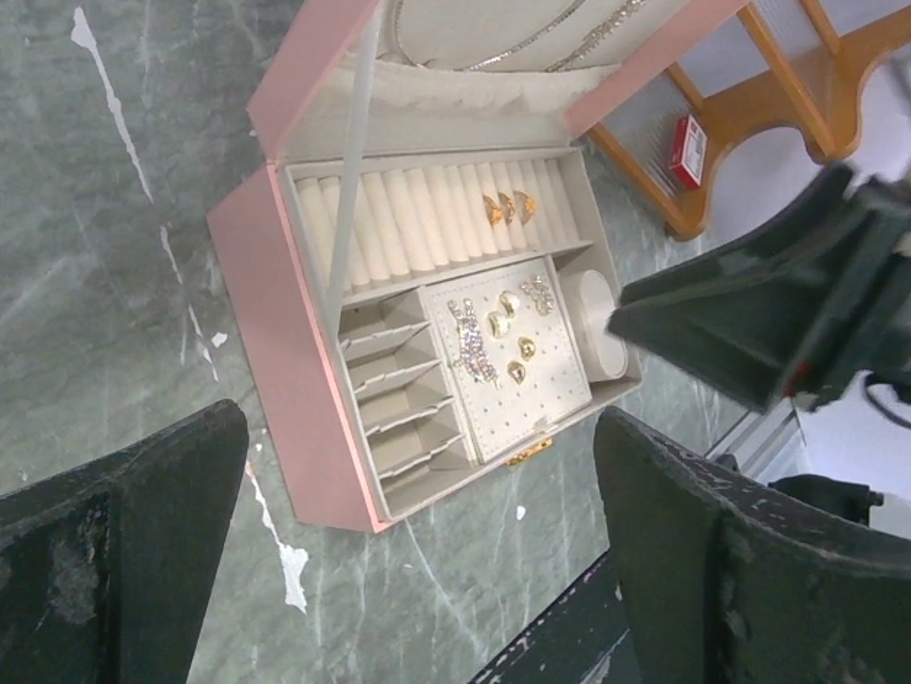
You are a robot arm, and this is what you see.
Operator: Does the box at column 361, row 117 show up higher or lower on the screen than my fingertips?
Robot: Higher
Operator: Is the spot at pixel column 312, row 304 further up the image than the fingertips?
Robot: Yes
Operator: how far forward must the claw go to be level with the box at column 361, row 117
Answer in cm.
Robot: Roughly 12.4 centimeters
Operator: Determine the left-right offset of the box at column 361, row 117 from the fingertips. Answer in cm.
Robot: Left 2.5 centimeters
